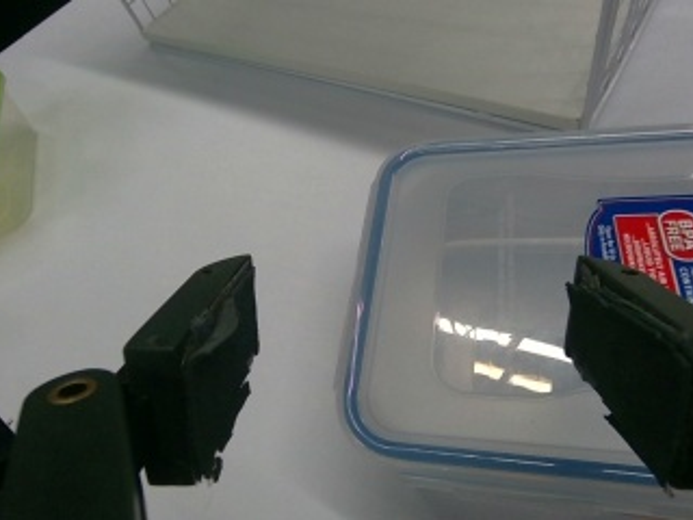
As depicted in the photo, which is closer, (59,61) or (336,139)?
(336,139)

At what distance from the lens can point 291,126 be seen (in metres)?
0.33

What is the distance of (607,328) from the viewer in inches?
3.21

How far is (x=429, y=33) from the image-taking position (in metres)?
0.32

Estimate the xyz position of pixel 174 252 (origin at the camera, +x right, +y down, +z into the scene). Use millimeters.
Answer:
(-104, -5, 291)

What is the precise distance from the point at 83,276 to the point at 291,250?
0.14m

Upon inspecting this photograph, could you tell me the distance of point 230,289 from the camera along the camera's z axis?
0.09 m

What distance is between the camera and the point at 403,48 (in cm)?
31.8

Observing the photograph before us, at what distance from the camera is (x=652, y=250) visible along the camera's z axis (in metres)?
0.13

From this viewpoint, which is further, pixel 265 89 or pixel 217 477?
pixel 265 89

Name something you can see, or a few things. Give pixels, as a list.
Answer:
- clear container (477, 326)

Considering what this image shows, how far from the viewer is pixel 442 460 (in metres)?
0.12

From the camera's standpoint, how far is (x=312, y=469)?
0.659ft

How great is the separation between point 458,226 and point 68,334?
0.23 m

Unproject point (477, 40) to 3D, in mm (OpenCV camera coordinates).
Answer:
(86, -143, 301)

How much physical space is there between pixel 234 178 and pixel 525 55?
19.9 cm

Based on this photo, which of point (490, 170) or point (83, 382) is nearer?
point (83, 382)

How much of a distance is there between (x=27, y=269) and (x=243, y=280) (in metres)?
0.29
